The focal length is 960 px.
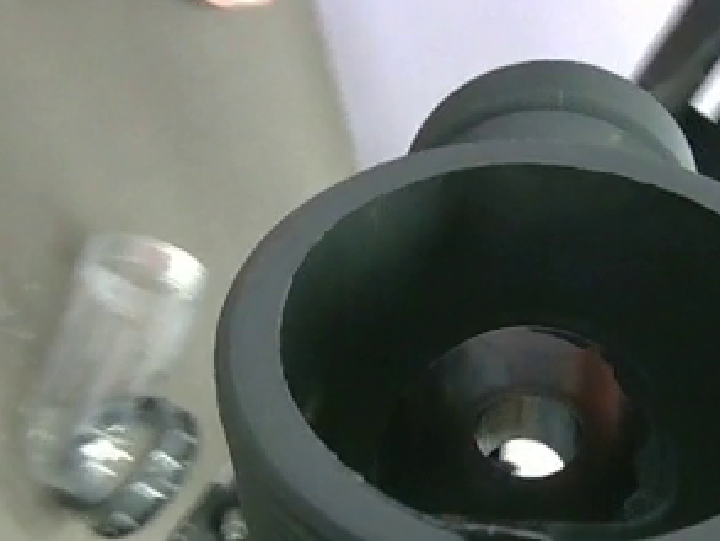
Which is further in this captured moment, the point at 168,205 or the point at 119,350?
the point at 168,205

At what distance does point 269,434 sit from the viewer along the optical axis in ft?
0.25

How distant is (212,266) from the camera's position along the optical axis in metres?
0.60

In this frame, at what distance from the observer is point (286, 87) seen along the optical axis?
0.71 m

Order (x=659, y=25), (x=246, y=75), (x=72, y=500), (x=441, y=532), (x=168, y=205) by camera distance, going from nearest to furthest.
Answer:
1. (x=441, y=532)
2. (x=72, y=500)
3. (x=168, y=205)
4. (x=246, y=75)
5. (x=659, y=25)

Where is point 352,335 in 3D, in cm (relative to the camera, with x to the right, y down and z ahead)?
(-0.1, 0.7, 10.6)

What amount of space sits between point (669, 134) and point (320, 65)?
2.061 feet

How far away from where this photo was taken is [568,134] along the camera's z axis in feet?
0.51

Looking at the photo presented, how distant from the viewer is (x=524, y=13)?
77.4 cm

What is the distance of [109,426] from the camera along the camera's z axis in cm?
44.8

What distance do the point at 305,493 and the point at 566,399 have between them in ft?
0.18

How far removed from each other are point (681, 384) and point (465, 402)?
0.090ft

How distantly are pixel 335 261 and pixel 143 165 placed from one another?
473mm

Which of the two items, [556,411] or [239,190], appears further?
[239,190]

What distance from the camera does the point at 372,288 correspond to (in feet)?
0.34

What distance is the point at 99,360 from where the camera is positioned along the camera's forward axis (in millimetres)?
463

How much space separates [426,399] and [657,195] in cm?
3.9

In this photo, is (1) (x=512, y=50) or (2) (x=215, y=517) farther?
(1) (x=512, y=50)

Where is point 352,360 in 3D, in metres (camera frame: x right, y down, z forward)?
(-0.001, 0.010, 0.108)

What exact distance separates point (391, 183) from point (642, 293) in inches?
1.23

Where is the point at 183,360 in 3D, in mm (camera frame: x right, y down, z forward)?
(-99, 52, 566)

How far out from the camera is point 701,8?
1.040ft

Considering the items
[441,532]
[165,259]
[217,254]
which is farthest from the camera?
[217,254]
